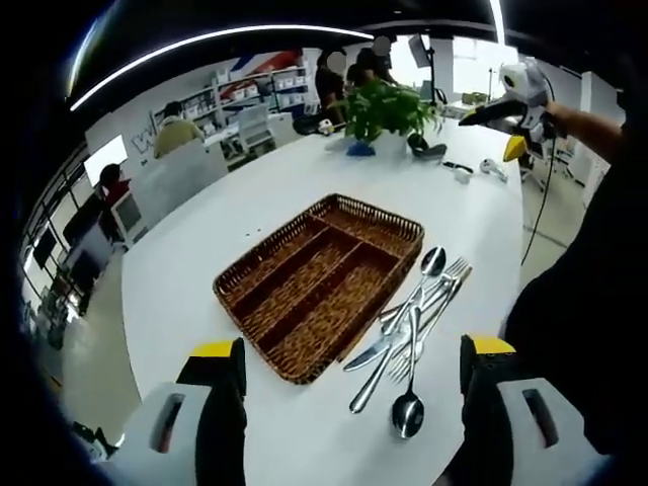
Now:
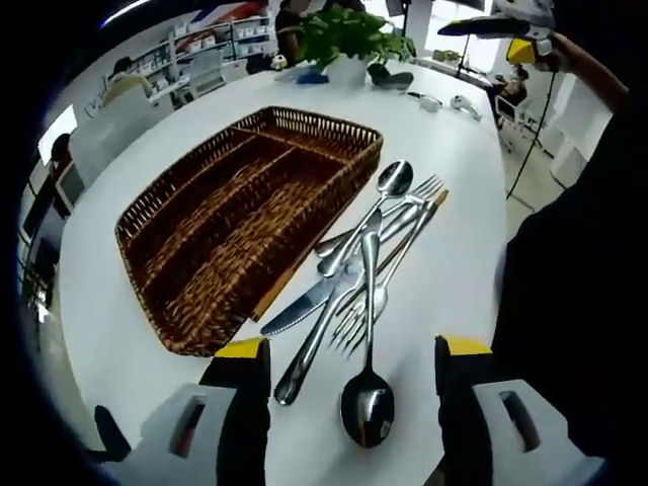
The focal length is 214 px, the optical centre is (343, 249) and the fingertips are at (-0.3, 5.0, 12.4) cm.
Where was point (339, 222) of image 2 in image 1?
[394, 297]
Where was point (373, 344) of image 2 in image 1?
[414, 376]
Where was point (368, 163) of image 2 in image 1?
[414, 253]
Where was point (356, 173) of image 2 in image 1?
[406, 261]
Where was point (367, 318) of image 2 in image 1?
[410, 360]
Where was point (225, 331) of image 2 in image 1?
[320, 368]
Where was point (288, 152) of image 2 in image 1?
[357, 246]
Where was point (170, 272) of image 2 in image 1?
[277, 329]
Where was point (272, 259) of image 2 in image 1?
[355, 325]
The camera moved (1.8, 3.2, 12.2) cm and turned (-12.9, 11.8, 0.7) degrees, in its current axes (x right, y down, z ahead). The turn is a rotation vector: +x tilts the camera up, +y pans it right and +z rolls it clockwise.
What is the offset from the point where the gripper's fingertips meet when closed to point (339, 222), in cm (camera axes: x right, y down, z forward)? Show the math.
In image 1: (394, 297)
Lens distortion: too large to triangulate
Depth ~ 24.3 cm
Right of the camera = (x - centre x) * depth / focal length = (339 - 343) * 24.3 / 214 = -0.5 cm
Down from the camera = (y - centre y) * depth / focal length = (222 - 249) * 24.3 / 214 = -3.1 cm
Offset = (right, down, depth) - fingertips = (-0.5, -3.1, 24.3) - (-0.3, 5.0, 12.4) = (-0.2, -8.1, 11.9) cm
Between the fingers? no
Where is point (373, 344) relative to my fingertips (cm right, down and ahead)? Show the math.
In image 1: (414, 376)
Lens distortion: too large to triangulate
Depth ~ 17.3 cm
Right of the camera ~ 2.7 cm
Down from the camera ~ 8.3 cm
Offset = (right, down, depth) - fingertips = (2.7, 8.3, 17.3) - (-0.3, 5.0, 12.4) = (3.0, 3.3, 4.9) cm
Between the fingers? no
